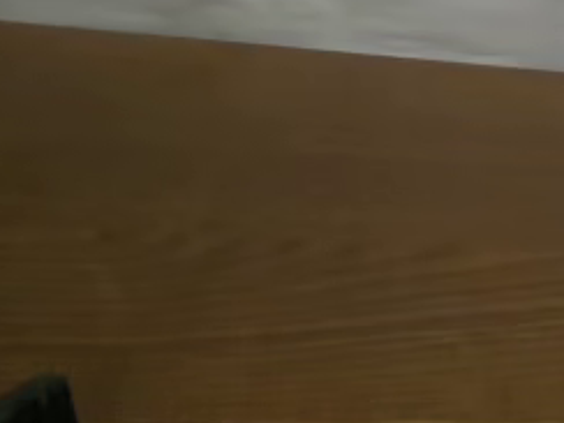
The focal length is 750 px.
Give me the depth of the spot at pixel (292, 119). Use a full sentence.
Along the camera's viewing axis, the spot at pixel (292, 119) is 0.525 meters out.
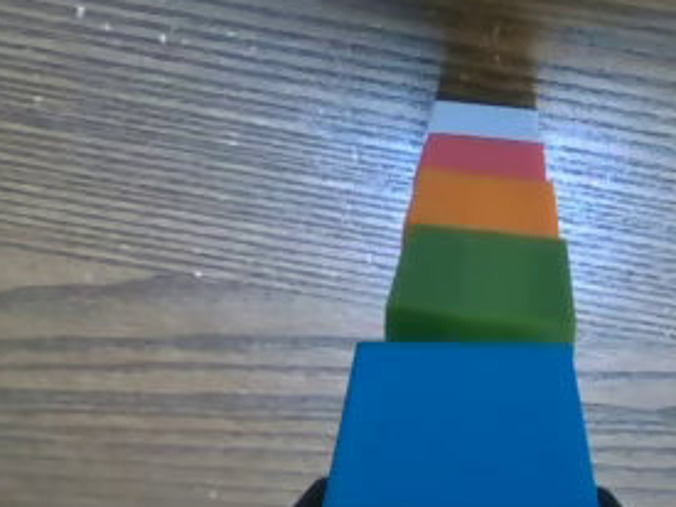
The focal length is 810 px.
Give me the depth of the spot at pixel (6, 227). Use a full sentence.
Along the camera's viewing axis, the spot at pixel (6, 227) is 0.241 meters out.
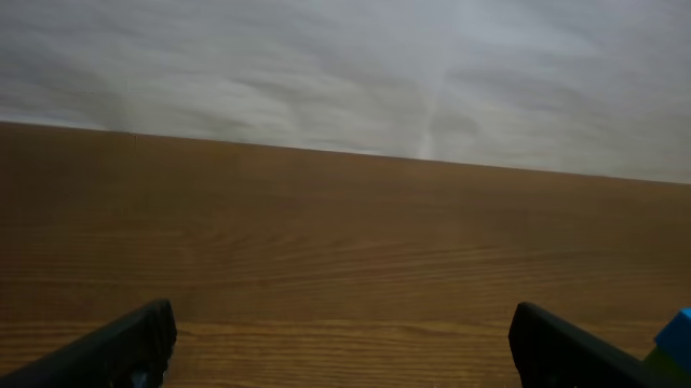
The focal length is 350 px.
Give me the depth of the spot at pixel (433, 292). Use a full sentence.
Along the camera's viewing axis, the spot at pixel (433, 292) is 0.365 meters out.
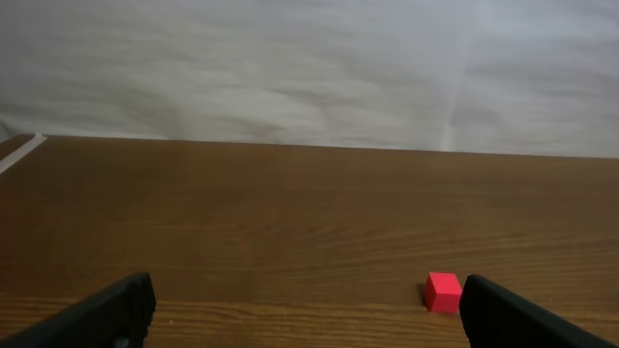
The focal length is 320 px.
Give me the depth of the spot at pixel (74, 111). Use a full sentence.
Along the camera's viewing axis, the spot at pixel (74, 111) is 0.611 meters out.
